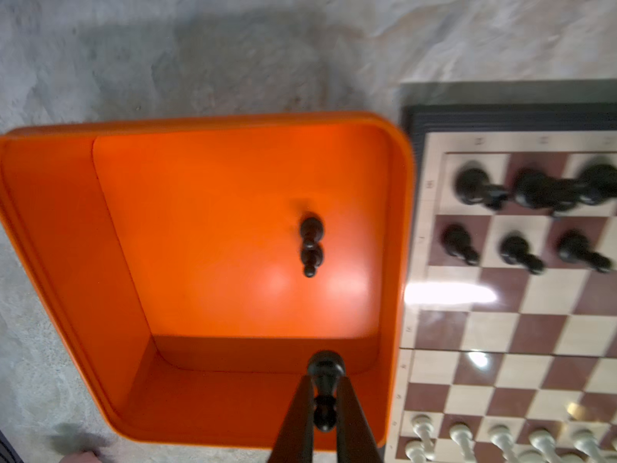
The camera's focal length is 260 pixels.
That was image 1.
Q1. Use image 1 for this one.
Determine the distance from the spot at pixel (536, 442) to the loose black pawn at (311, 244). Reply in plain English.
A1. Somewhere around 23.5 cm.

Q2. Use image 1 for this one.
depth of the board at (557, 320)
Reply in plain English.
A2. Around 15.9 cm.

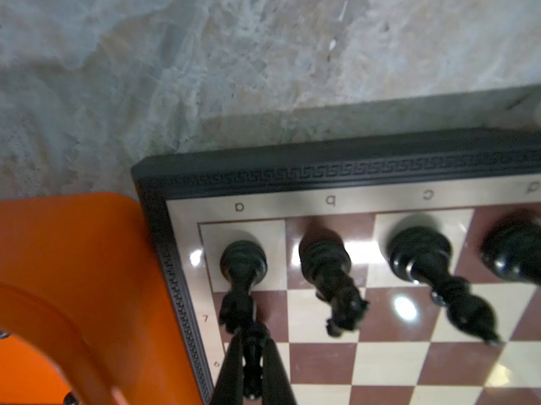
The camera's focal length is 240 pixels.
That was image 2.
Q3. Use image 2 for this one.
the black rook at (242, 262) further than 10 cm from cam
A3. No

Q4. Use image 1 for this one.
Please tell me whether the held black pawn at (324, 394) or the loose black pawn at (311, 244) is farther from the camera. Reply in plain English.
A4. the loose black pawn

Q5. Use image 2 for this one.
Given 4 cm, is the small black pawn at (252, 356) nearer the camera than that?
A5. No

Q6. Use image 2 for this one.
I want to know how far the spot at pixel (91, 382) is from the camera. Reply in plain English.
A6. It's 6.0 cm away.

